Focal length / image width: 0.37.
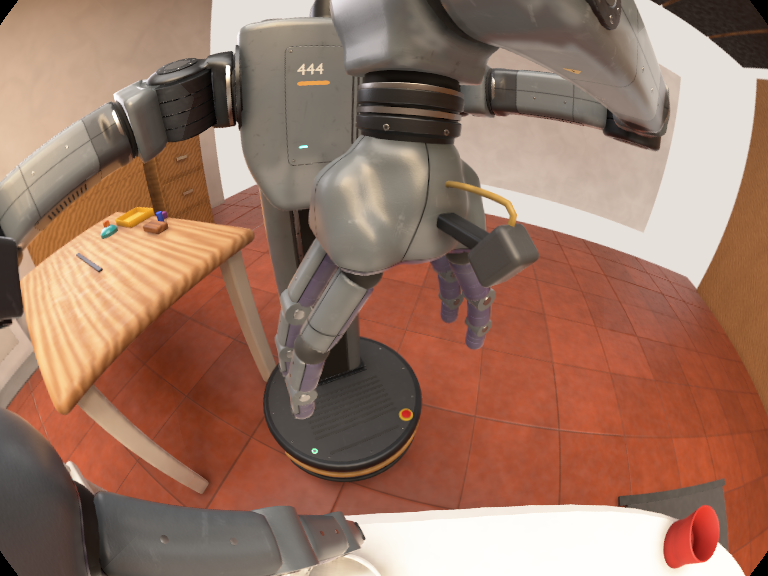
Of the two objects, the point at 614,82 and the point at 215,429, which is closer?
the point at 614,82

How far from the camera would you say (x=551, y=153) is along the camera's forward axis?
3690 millimetres

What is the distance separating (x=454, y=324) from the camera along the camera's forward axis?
1.645m

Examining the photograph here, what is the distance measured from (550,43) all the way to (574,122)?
39.3 cm

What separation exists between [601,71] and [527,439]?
4.457 ft

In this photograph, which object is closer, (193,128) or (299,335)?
(299,335)

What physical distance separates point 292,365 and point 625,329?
243.2 centimetres

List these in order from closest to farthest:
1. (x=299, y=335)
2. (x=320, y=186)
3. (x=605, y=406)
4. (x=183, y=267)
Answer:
(x=320, y=186) < (x=299, y=335) < (x=183, y=267) < (x=605, y=406)

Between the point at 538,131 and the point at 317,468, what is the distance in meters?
4.996

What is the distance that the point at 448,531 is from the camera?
240mm

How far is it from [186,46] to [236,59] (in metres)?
3.562

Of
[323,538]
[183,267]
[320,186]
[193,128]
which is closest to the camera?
[323,538]

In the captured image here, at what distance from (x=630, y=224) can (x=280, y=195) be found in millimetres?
5891

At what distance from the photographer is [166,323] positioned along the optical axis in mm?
1488

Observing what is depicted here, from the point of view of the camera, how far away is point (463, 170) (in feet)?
0.505

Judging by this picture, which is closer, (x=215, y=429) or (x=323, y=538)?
(x=323, y=538)

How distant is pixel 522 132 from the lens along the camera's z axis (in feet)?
12.076

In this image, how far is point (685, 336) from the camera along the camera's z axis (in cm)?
149.5

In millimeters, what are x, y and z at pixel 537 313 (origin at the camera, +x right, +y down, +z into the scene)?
(1066, 177, 1745)

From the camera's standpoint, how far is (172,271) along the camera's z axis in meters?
0.627

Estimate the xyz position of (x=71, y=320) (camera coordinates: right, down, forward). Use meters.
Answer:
(-0.871, 0.091, 0.424)

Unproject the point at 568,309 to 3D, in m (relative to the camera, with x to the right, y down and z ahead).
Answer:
(1.384, 0.161, 1.788)

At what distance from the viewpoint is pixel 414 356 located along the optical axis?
1.439 m
